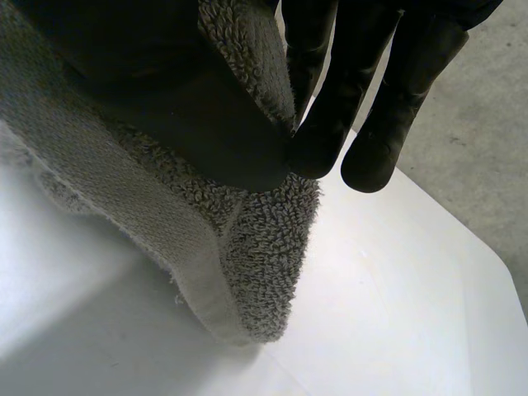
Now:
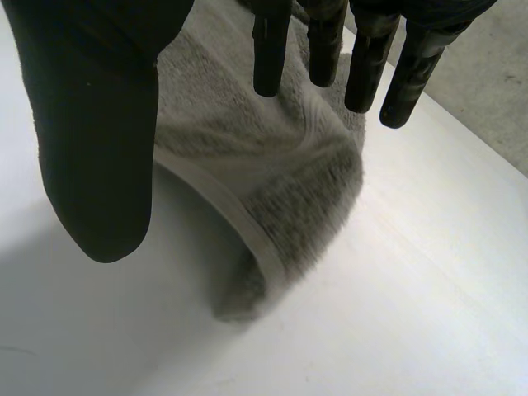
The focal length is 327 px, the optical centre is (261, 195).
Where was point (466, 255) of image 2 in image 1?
[374, 379]
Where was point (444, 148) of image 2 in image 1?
[380, 224]
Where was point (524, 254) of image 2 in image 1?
[451, 353]
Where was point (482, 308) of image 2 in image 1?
out of view
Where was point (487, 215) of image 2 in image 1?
[415, 309]
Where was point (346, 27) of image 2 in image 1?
hidden
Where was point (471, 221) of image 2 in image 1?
[392, 324]
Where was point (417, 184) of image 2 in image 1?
[332, 288]
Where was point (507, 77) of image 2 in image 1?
[452, 139]
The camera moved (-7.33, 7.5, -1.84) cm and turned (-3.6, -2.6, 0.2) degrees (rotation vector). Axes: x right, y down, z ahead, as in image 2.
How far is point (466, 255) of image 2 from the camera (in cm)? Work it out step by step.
Same point in image 1: (374, 379)
Lens distortion: small
With the camera's turn undone = (374, 379) rotated by (3.6, 2.6, -0.2) degrees = (387, 355)
Shift in y = 355 − 255 = 100 px
Pixels from centre = 355 − 195 = 160 px
Depth = (focal length × move down − pixels from centre × move ahead) ÷ shift = (327 × 7.5 − 160 × (-1.84)) ÷ 100 = (2452.5 − (-294.4)) ÷ 100 = 2746.9 ÷ 100 = 27.5 cm
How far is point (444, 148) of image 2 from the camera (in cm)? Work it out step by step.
Same point in image 1: (380, 224)
Lens distortion: small
With the camera's turn undone = (380, 224) rotated by (3.6, 2.6, -0.2) degrees = (397, 203)
Shift in y = 203 − 148 = 55 px
Pixels from centre = 203 − 195 = 8 px
Depth = (focal length × move down − pixels from centre × move ahead) ÷ shift = (327 × 7.5 − 8 × (-1.84)) ÷ 55 = (2452.5 − (-14.72)) ÷ 55 = 2467.22 ÷ 55 = 44.9 cm
